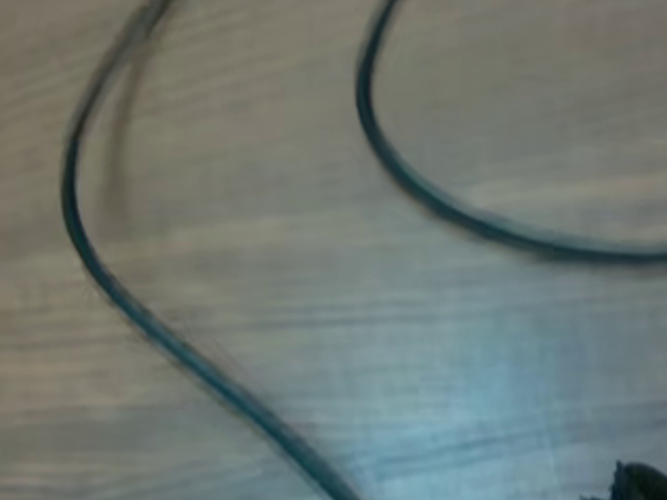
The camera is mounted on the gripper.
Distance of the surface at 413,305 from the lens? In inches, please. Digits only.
7.6
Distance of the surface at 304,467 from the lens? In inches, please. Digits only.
7.1
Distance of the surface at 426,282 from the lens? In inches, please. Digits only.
7.7
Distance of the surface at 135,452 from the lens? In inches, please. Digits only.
7.5
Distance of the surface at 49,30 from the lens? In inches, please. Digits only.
10.7
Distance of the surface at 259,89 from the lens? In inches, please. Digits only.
9.3
